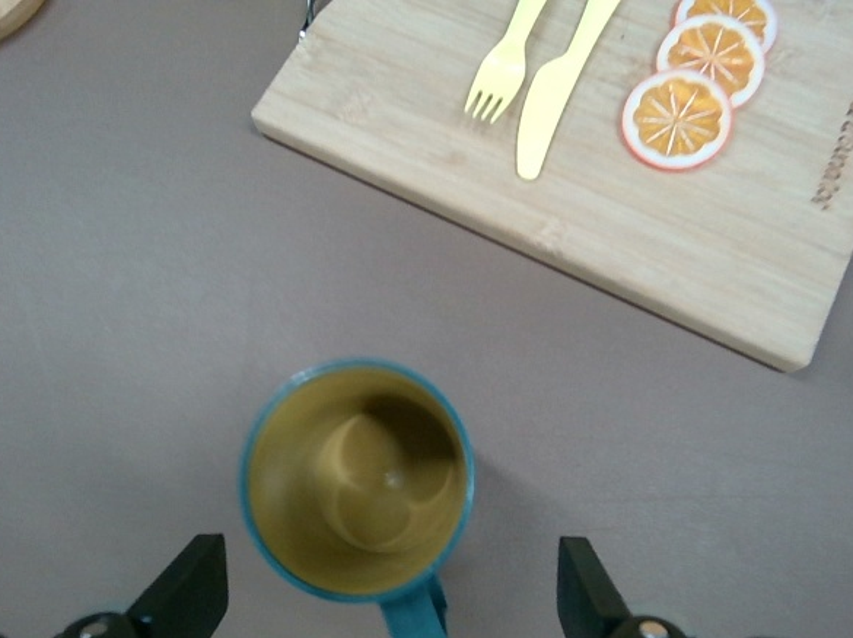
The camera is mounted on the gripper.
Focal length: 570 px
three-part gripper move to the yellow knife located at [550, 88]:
Right: 3 in, then up: 8 in, then forward: 7 in.
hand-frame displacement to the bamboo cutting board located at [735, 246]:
Right: 7 in, then up: 4 in, then forward: 5 in.
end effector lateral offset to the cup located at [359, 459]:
Left: 1 in.
